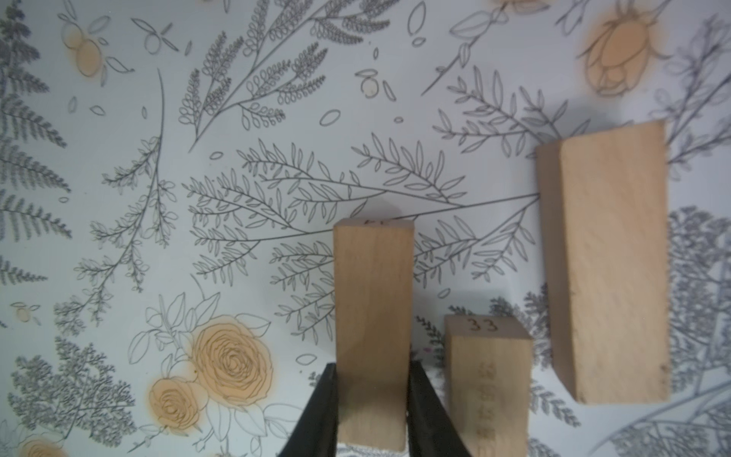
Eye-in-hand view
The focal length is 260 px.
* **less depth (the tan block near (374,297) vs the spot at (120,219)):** the tan block near (374,297)
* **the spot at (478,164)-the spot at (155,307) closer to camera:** the spot at (478,164)
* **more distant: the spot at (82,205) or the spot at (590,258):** the spot at (82,205)
